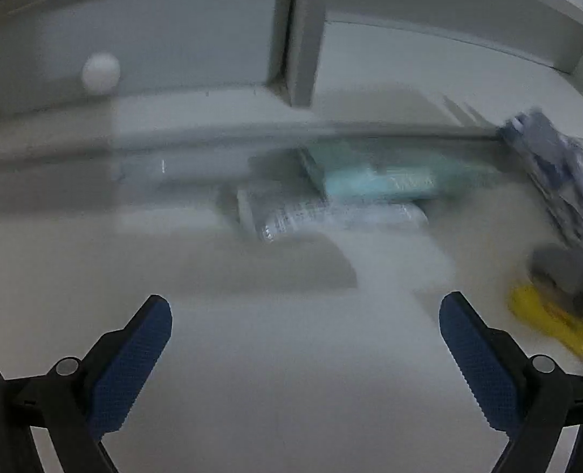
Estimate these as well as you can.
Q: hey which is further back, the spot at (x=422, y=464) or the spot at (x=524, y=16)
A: spot at (x=524, y=16)
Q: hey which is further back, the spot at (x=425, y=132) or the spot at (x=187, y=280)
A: spot at (x=425, y=132)
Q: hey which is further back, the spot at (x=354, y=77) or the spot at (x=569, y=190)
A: spot at (x=354, y=77)
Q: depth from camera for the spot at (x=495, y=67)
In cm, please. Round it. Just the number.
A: 30
